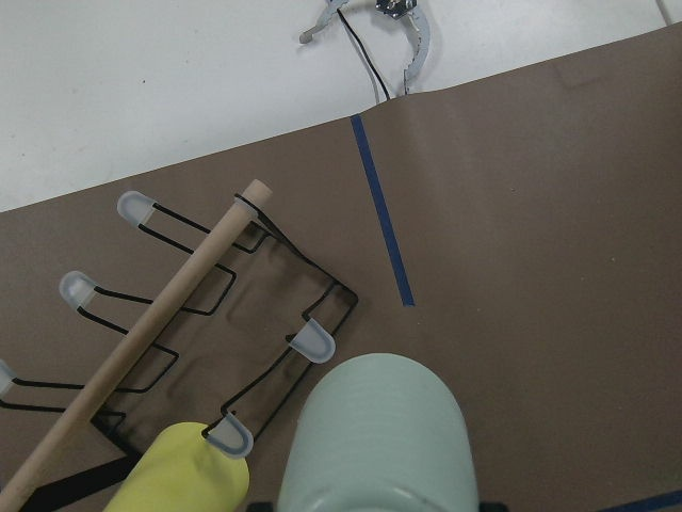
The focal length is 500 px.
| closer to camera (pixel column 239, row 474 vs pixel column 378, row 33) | Pixel column 239, row 474 |
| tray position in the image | Can't see any tray |
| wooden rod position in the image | column 140, row 334 |
